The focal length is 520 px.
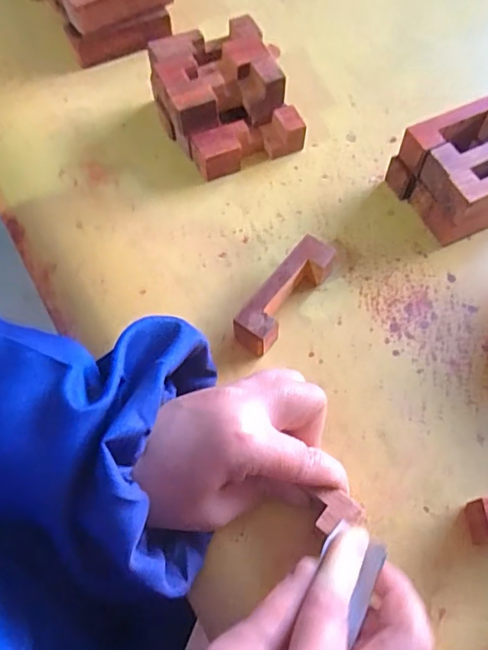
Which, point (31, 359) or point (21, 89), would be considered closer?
point (31, 359)

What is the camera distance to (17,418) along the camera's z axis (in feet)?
0.723

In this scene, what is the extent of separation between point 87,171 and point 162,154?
5.3 cm

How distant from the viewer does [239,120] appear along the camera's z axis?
0.367 m

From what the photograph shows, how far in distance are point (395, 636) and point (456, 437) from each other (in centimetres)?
12.2

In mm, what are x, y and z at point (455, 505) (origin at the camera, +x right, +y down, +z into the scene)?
(114, 97, 259)

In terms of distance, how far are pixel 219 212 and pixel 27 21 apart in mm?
243

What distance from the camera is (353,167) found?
0.375 meters

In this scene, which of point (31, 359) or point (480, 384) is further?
point (480, 384)

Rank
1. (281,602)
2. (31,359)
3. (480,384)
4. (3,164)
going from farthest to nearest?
(3,164) > (480,384) > (31,359) > (281,602)

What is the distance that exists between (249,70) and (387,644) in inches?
13.35

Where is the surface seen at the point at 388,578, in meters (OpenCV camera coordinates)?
(0.065, 0.114, 0.215)

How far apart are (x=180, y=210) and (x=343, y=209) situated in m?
0.109

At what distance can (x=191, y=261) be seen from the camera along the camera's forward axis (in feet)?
1.103

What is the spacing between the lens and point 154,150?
0.381 meters

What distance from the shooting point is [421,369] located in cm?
29.9

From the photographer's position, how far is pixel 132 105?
0.401 meters

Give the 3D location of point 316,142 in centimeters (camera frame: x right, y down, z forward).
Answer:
(5.4, -12.7, 38.0)

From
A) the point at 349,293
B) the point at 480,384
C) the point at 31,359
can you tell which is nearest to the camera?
the point at 31,359

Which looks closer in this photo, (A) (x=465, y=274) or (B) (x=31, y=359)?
(B) (x=31, y=359)

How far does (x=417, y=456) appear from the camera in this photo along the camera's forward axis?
0.274 metres

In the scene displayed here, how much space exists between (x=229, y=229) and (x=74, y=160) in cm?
11.7

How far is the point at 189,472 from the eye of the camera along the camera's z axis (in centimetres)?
22.0
